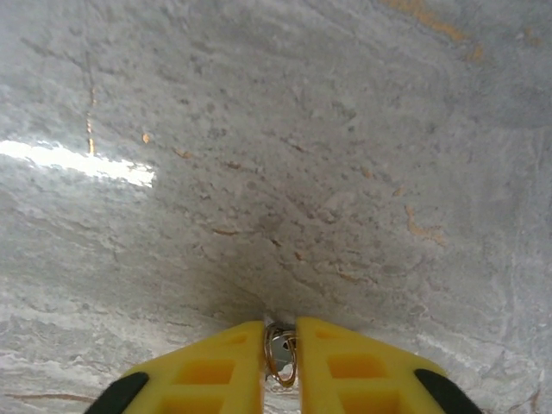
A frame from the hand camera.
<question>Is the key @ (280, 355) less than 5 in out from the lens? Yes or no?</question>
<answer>Yes</answer>
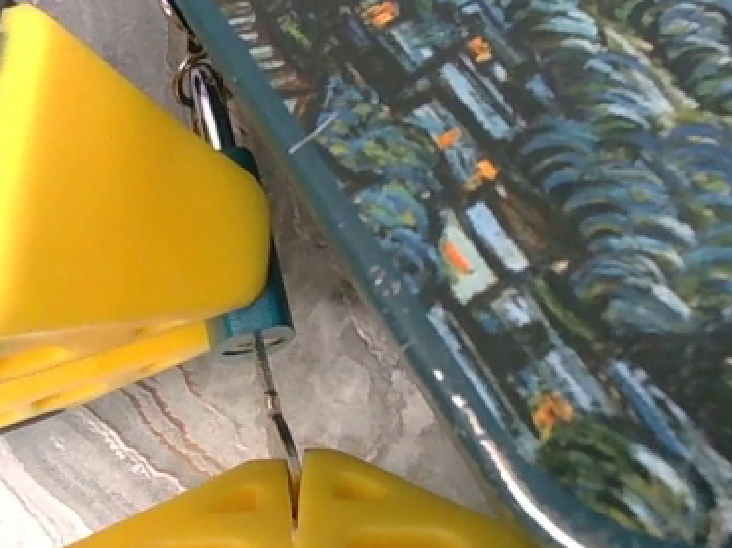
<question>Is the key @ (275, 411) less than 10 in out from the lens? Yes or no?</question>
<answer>Yes</answer>
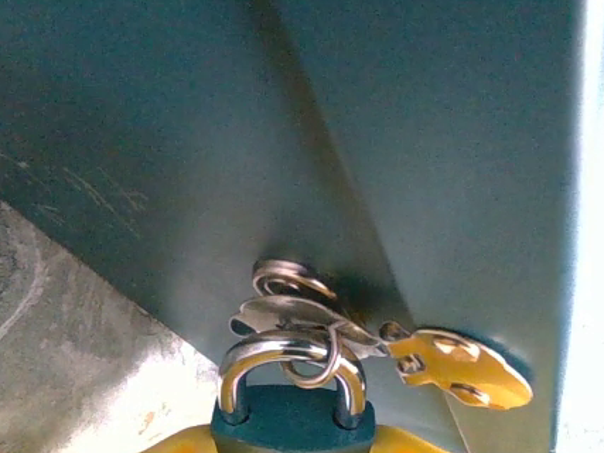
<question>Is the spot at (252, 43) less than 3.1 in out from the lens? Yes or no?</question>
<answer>Yes</answer>
